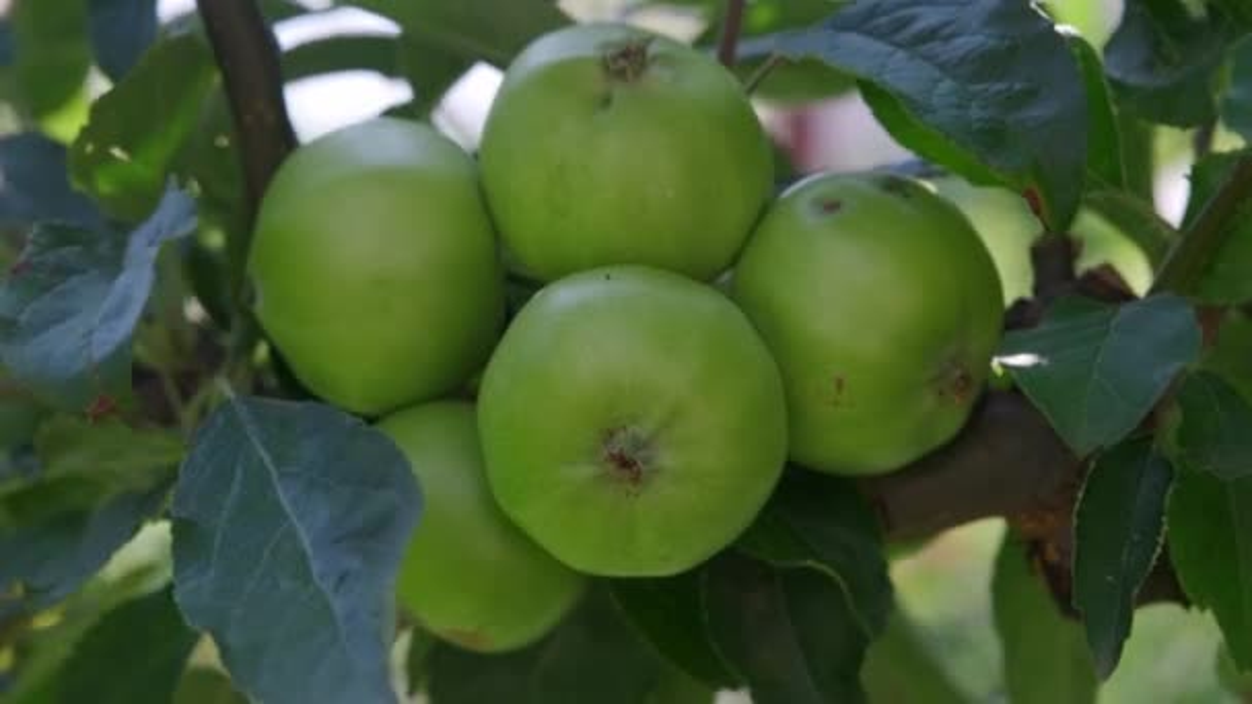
Operator: narrower than 200 millimetres, the green apple at (631,423)?
Robot: Yes.
Operator: narrower than 300 millimetres, the apple cluster at (614,322)?
Robot: Yes.
Operator: what's the real distance the green leaf at (1117,542) to the apple cluster at (614,322)
Measure in millimeters.
Robot: ~130 millimetres.
Operator: What's the distance to the green apple at (631,423) from the camera position, in millimeters?
Robot: ~614 millimetres.
